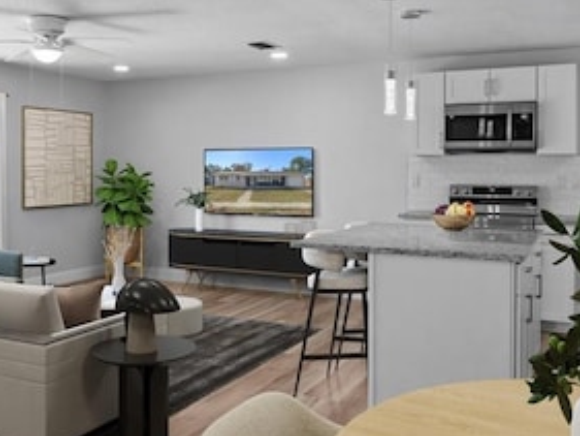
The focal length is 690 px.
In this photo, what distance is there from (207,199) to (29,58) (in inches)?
102

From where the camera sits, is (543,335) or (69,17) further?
(543,335)

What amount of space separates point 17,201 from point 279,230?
9.41 feet

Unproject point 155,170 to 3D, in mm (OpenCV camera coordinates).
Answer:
(-1665, -593, 8350)

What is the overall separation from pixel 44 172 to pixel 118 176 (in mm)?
922

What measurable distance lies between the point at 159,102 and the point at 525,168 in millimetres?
4220

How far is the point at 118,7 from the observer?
4471mm

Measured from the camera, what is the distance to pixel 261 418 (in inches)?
71.7

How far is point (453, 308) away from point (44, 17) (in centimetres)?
330

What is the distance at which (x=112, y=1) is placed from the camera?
430 cm

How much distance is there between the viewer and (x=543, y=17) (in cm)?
501

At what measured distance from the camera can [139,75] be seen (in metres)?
7.94

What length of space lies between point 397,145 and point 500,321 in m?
4.08

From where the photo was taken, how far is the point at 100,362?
343cm

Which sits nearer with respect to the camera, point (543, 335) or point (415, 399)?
point (415, 399)

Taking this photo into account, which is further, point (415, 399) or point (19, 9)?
point (19, 9)

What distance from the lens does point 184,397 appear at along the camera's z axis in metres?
4.18

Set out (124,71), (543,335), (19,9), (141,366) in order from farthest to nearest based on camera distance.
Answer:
1. (124,71)
2. (543,335)
3. (19,9)
4. (141,366)

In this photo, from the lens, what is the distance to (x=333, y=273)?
430cm

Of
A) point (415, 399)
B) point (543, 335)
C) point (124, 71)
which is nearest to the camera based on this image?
point (415, 399)

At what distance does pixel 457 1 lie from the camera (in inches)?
175

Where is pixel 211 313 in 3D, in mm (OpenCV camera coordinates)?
(-750, 875, 6503)

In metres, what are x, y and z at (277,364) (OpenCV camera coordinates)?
(-0.10, 1.01, 4.90)
